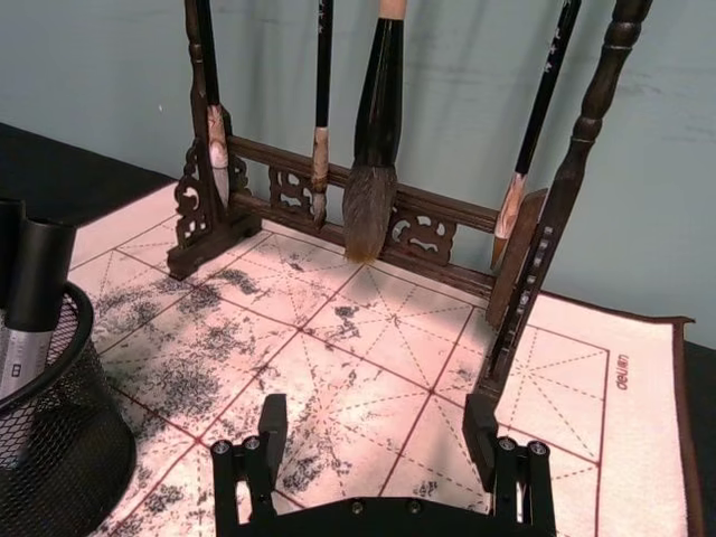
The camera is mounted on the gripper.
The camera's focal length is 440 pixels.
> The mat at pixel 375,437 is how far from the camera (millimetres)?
Around 243 mm.
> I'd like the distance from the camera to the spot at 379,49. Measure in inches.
Around 8.4 in.
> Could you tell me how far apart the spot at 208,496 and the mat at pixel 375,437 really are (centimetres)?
Around 8.9 cm.
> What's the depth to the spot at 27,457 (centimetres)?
Around 15.8 cm.
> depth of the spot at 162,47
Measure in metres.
Around 0.423 m.
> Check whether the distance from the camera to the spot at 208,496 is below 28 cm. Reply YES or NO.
YES.
